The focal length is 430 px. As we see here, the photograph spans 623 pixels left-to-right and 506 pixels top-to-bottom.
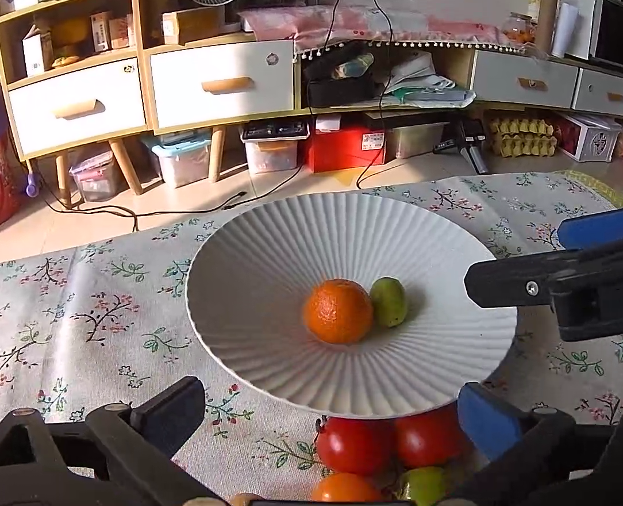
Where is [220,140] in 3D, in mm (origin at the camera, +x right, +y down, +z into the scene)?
(-241, -302, 1099)

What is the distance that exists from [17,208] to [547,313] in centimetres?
133.9

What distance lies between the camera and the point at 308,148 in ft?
3.95

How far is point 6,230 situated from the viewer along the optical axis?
998mm

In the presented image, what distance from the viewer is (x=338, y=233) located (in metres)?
0.33

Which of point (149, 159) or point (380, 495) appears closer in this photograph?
point (380, 495)

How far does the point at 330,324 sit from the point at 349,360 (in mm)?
24

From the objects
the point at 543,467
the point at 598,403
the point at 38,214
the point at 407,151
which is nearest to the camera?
the point at 543,467

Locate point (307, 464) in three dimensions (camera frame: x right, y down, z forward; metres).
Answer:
(-0.003, 0.107, 0.200)

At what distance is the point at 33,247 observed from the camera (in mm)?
930

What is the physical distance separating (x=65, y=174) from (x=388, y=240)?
103.4 cm

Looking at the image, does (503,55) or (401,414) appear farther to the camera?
(503,55)

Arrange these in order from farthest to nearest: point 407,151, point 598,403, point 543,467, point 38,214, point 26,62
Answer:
point 407,151 > point 38,214 > point 26,62 > point 598,403 > point 543,467

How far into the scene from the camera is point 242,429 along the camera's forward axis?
21.9 cm

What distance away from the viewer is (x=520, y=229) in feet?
1.22

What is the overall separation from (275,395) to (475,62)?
47.52 inches

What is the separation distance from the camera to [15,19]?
0.76m

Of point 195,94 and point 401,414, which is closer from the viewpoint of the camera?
point 401,414

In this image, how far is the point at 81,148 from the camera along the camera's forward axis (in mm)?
998

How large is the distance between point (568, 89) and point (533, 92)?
0.18 meters

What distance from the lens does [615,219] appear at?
0.18 metres

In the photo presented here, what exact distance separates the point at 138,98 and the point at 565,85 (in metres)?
1.33

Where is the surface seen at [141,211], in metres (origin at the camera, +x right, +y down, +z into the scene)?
(-0.442, -0.112, 1.054)
